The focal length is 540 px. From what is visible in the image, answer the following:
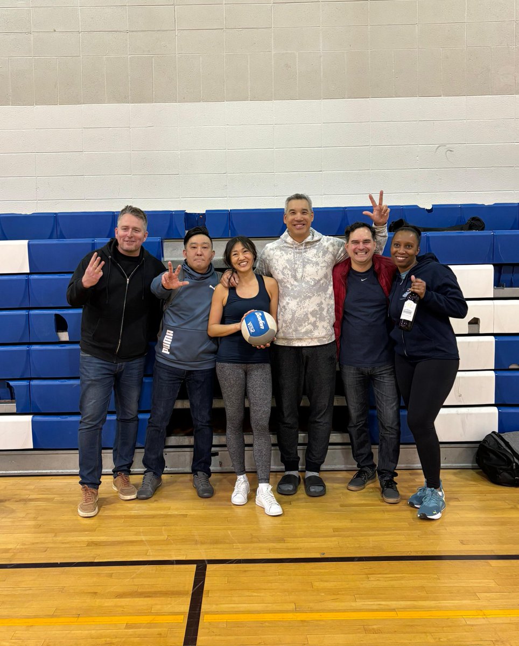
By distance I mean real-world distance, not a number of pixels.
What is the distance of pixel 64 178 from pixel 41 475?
8.00 feet

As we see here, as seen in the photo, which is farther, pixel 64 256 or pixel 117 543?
pixel 64 256

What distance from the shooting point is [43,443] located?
3467mm

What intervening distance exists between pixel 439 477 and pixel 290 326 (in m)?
1.20

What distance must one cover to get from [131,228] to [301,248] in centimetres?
95

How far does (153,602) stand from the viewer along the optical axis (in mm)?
2141

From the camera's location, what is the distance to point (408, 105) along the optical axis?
4469 mm

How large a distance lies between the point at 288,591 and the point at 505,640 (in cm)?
80

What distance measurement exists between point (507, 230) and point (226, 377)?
2.14 metres

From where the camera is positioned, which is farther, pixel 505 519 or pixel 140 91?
pixel 140 91

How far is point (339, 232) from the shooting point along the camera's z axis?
4102mm

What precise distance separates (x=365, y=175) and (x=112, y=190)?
2131 millimetres

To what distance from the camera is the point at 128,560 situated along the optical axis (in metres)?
2.46

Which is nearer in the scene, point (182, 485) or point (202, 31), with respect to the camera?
point (182, 485)

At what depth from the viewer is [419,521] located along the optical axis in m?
2.78

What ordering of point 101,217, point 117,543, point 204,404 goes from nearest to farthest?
point 117,543
point 204,404
point 101,217

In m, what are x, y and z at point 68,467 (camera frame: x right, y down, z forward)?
(-1.24, 0.94, 3.51)

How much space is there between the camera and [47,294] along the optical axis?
136 inches

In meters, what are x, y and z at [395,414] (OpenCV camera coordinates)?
(0.77, 0.52, 3.07)

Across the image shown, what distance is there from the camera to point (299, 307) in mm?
2996

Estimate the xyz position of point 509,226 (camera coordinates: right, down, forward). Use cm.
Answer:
(193, -75, 418)

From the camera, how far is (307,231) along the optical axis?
9.89 ft

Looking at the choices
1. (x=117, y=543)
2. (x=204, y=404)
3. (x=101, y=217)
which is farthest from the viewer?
(x=101, y=217)
